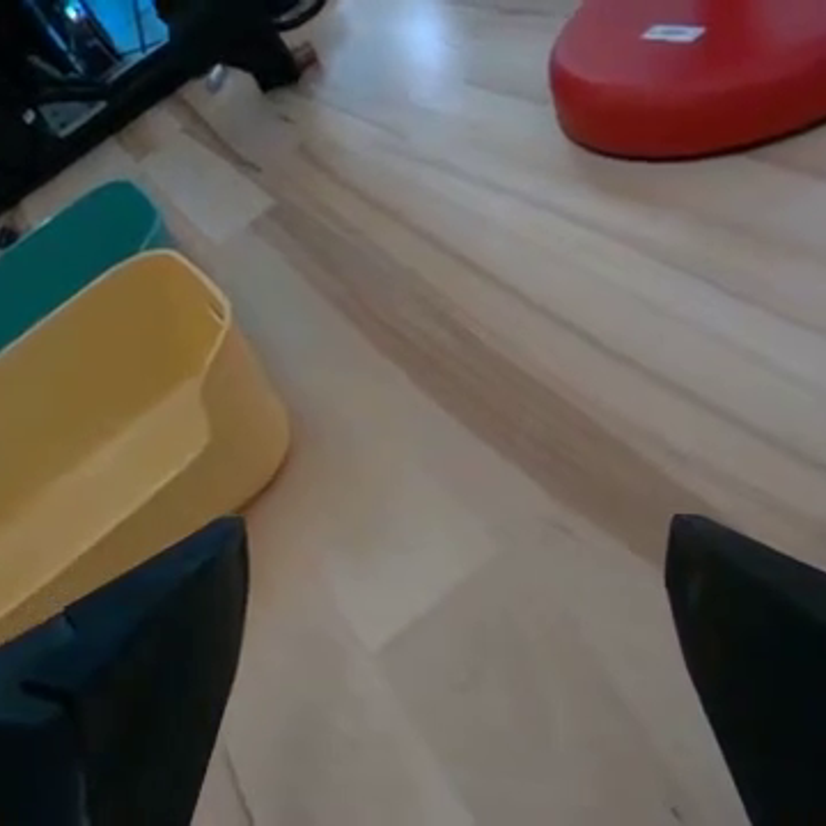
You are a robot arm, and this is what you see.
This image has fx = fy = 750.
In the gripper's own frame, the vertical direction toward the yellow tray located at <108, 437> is down.
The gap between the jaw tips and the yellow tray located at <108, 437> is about 0.23 metres.
